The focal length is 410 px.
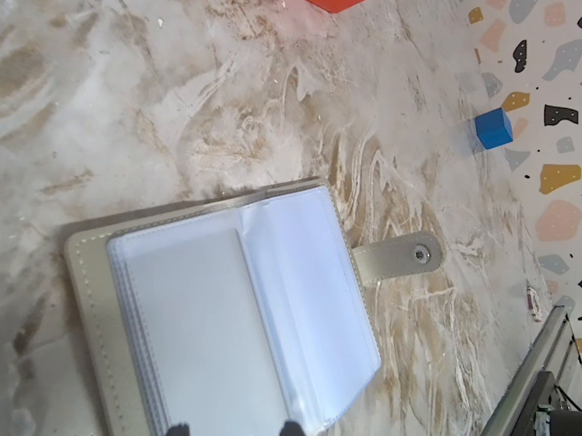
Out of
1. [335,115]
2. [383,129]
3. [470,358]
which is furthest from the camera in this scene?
[470,358]

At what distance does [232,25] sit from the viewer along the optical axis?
0.704ft

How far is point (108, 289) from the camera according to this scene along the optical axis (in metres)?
0.128

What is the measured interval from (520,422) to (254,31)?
37.5 cm

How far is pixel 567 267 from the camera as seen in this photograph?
2.252 ft

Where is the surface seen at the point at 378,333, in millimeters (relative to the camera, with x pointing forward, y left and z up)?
(258, -49, -64)

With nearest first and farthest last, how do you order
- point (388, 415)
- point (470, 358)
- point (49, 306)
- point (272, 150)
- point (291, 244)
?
1. point (49, 306)
2. point (291, 244)
3. point (272, 150)
4. point (388, 415)
5. point (470, 358)

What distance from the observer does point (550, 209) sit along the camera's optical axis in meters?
0.689

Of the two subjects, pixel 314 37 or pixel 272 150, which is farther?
pixel 314 37

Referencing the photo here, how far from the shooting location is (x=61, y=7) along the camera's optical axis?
139 millimetres

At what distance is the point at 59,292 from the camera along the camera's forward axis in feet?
0.388

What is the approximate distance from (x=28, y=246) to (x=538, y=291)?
62.1 cm

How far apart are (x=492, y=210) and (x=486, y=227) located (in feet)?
0.139

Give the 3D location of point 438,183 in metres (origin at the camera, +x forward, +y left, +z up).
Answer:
(0.397, -0.128, 0.029)

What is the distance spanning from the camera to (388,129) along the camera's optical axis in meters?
0.340

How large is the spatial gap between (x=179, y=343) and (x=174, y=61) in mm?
111

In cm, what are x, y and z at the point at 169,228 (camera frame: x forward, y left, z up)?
(14.7, 4.5, -0.4)

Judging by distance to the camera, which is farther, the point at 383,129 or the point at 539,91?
the point at 539,91

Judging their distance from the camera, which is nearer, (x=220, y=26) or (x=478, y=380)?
(x=220, y=26)

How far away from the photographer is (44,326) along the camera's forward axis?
0.113 m

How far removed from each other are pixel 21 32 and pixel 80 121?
0.032 metres

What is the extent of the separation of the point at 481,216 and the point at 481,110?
18.3 centimetres

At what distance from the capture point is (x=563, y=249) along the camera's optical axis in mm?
686
